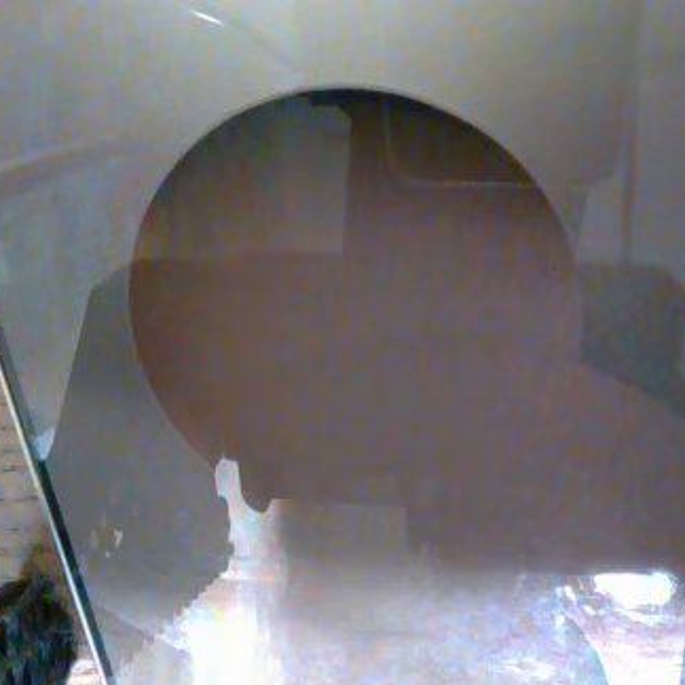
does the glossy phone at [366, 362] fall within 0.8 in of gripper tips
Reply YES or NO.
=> NO
